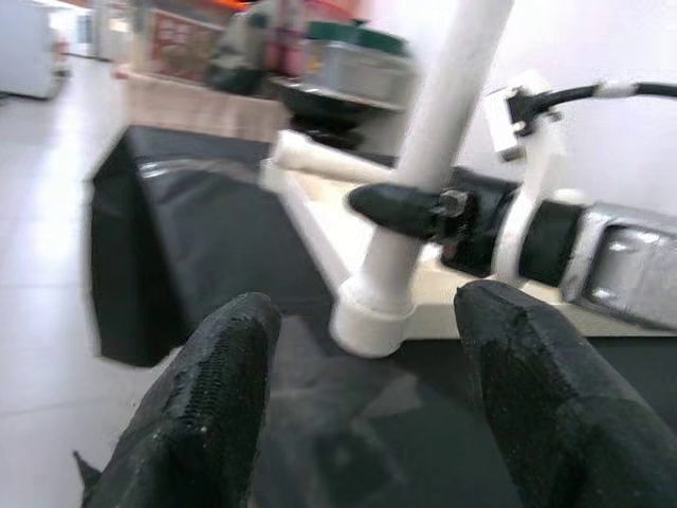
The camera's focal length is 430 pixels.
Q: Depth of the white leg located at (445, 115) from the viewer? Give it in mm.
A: Close to 242 millimetres.
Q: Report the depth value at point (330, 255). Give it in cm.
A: Roughly 38.1 centimetres.
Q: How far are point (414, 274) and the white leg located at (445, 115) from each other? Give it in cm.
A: roughly 10.5 centimetres
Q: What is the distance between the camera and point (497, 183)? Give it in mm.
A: Its depth is about 258 millimetres.
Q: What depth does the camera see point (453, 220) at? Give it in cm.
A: The depth is 24.4 centimetres.
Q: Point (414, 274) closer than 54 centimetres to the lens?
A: yes
